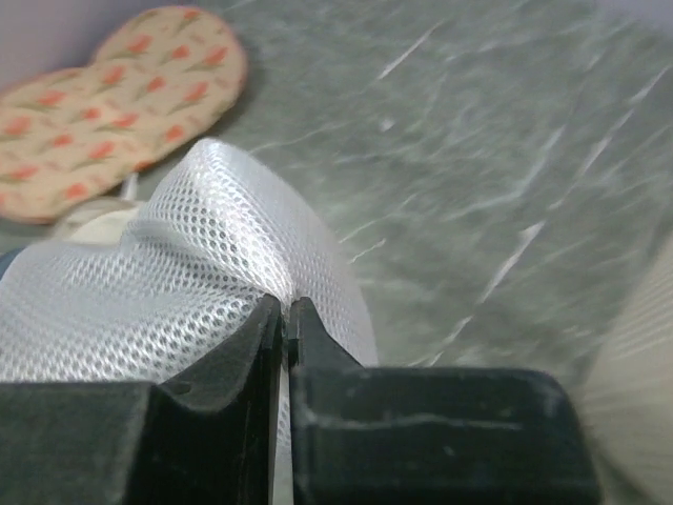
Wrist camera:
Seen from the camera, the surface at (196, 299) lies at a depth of 142mm.
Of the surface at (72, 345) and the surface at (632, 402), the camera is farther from the surface at (632, 402).
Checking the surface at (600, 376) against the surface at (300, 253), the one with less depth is the surface at (300, 253).
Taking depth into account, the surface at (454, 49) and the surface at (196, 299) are 480mm apart.
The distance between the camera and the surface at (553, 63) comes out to 502mm.
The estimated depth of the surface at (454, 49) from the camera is 518mm.
